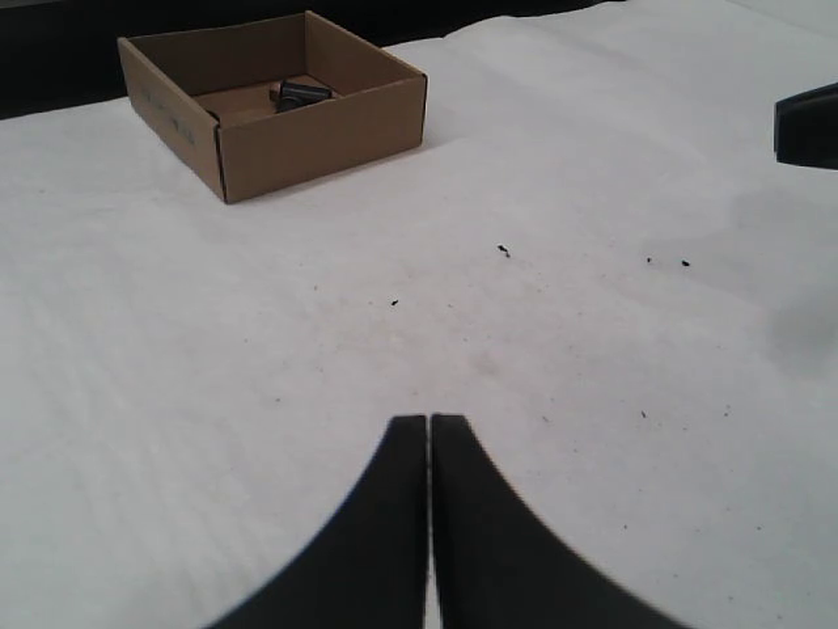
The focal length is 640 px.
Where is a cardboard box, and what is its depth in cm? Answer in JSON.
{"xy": [266, 150], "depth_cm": 37.5}
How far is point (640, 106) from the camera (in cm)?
53.4
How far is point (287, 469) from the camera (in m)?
0.24
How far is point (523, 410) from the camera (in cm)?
27.5
